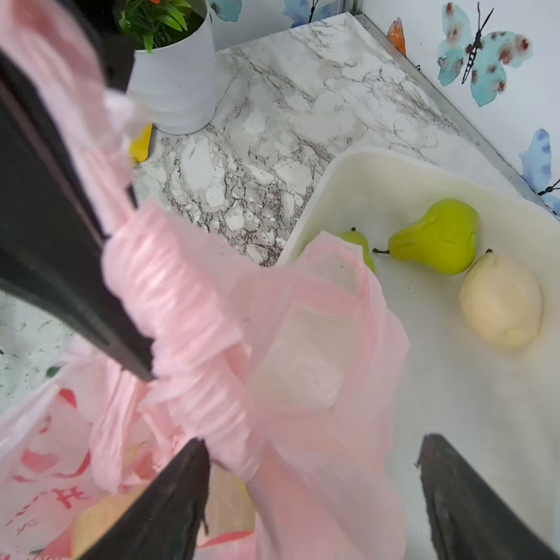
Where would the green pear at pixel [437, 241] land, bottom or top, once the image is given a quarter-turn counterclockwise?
Top.
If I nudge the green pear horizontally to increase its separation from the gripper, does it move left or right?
Right.
